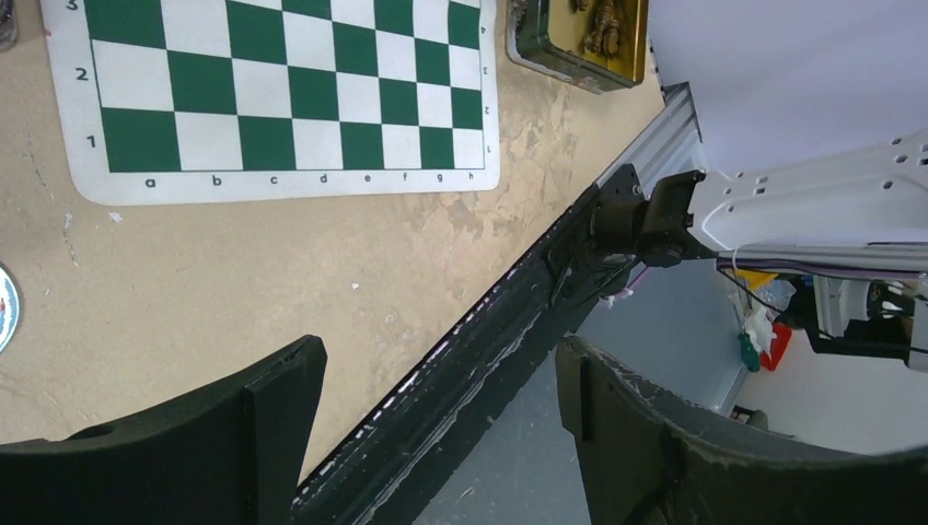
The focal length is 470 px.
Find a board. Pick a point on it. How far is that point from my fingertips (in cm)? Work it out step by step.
Where the fingertips would meet: at (446, 346), depth: about 14.8 cm
Board: at (236, 98), depth: about 31.5 cm
Forward = object depth - fingertip depth = 31.5 - 14.8 = 16.7 cm
Right of the fingertips: about -15.0 cm
Down from the fingertips: about -13.9 cm
Distance = sqrt(forward^2 + right^2 + down^2) = sqrt(16.7^2 + (-15.0)^2 + (-13.9)^2) = 26.4 cm
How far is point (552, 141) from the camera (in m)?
0.524
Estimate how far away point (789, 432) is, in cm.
221.2
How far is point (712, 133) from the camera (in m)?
0.716
